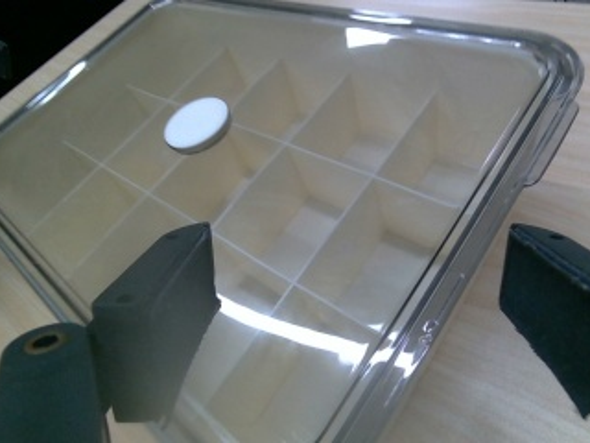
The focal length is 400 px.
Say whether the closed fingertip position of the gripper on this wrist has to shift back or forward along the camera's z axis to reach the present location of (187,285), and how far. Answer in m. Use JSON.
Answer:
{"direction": "back", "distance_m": 0.030}

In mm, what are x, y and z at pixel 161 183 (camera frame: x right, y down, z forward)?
(-77, -22, 238)

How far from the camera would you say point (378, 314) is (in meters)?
0.200

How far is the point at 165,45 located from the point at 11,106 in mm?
297

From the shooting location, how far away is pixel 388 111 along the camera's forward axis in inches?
9.38

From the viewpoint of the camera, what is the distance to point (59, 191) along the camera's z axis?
270 mm

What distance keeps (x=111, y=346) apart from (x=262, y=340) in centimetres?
10.7

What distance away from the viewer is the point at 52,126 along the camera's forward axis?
0.273 meters

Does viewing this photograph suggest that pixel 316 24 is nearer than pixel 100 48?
Yes

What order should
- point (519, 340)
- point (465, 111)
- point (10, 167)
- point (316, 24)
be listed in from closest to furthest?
point (519, 340)
point (465, 111)
point (316, 24)
point (10, 167)

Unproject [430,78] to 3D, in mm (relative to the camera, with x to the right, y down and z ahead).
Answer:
(70, -74, 203)

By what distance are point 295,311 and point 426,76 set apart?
0.136 meters

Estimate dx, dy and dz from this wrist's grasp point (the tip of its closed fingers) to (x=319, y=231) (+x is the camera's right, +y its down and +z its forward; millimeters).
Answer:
(-1, 0, 126)

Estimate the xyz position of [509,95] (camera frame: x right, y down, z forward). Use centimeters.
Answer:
(9.8, -5.8, 17.7)

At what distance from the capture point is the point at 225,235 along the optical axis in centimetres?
21.0

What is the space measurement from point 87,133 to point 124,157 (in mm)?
34

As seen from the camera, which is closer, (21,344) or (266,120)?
(21,344)

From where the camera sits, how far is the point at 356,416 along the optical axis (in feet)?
0.338

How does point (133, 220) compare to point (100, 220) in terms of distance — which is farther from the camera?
point (100, 220)

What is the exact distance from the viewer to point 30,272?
17.7cm

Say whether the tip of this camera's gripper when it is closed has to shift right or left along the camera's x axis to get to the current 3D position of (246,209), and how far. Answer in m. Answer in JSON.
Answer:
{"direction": "left", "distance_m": 0.042}

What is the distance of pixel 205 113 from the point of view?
203mm

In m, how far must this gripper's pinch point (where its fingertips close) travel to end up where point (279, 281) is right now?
0.078

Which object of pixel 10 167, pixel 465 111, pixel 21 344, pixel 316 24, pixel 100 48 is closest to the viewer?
pixel 21 344

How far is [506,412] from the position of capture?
16.1 cm

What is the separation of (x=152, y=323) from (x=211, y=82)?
0.871 ft

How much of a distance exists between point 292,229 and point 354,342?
0.079 m
